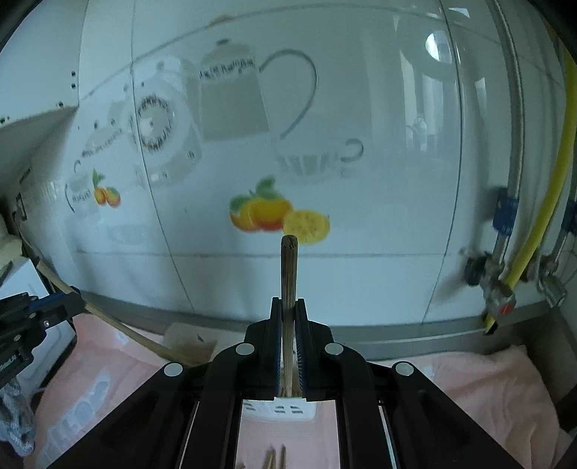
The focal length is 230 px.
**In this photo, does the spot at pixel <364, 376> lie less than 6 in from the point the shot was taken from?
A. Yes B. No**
A

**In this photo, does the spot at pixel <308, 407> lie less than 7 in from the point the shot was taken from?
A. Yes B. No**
B

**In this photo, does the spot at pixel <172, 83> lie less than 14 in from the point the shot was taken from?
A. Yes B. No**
A

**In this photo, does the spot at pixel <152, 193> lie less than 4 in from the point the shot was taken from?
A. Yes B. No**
B

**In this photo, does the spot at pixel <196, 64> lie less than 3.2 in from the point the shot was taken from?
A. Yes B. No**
B

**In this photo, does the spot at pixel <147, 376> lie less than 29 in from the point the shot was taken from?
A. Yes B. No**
A

